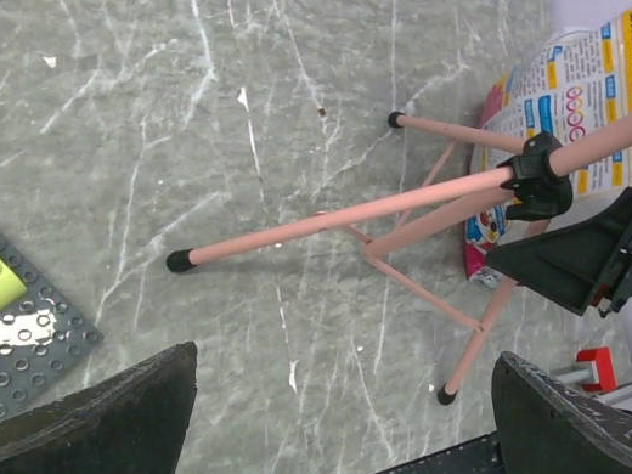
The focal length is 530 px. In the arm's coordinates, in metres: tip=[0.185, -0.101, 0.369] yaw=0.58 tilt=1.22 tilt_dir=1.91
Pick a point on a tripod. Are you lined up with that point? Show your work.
Tripod: pixel (528, 179)
Where the gripper would land if lowered straight down: (124, 405)
Error right in the image ≈ 0.195 m
Error up in the image ≈ 0.151 m
Image right, in the arm's axes = (cos(yaw), sin(yaw)) = (cos(0.58), sin(0.58)) = (0.836, 0.548)
Image up, in the arm's axes = (-sin(yaw), cos(yaw)) = (-0.548, 0.836)
Move = error right * image right + error up * image up = 0.195 * (0.836, 0.548) + 0.151 * (-0.548, 0.836) = (0.080, 0.233) m
Target = tip + move = (0.185, -0.101) + (0.080, 0.233) = (0.265, 0.132) m
Length of the move = sqrt(0.080^2 + 0.233^2) = 0.246 m
Lined up (within 0.02 m)? 0.246 >= 0.02, so no
